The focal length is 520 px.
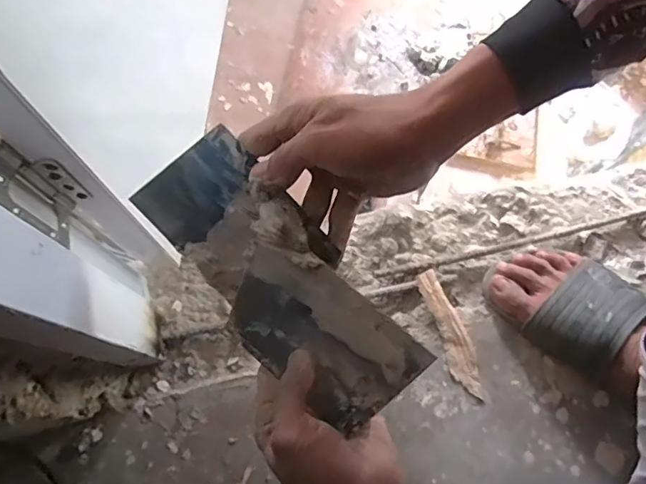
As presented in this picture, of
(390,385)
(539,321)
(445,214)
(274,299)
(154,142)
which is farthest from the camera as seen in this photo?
(154,142)

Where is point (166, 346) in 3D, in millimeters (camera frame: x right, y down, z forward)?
(-173, 115, 588)

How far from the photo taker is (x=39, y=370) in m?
0.470

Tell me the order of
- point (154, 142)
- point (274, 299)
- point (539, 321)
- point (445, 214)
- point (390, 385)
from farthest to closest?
point (154, 142), point (445, 214), point (539, 321), point (274, 299), point (390, 385)

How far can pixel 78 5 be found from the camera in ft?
2.885

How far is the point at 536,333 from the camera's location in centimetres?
56.2

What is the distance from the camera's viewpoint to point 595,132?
971mm

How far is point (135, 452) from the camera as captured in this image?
55.9cm

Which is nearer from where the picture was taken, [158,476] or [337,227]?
[337,227]

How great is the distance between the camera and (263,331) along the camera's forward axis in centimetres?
38.8

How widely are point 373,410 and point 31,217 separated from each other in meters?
0.268

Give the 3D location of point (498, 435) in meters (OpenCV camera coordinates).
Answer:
(0.190, 0.209, 0.564)

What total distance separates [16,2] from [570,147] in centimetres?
98.0

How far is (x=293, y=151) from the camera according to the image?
32.5cm

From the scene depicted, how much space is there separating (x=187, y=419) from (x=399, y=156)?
395 mm

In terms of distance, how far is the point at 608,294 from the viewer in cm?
54.1

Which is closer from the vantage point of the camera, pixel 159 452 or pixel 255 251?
pixel 255 251

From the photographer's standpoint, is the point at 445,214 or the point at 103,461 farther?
the point at 445,214

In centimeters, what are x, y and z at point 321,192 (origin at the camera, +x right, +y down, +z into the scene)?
(-0.1, -3.6, 37.3)

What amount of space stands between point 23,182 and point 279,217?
0.590ft

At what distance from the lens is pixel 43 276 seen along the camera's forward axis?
0.338 metres

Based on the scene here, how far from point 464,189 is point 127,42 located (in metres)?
0.660

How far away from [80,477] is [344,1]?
0.944 metres
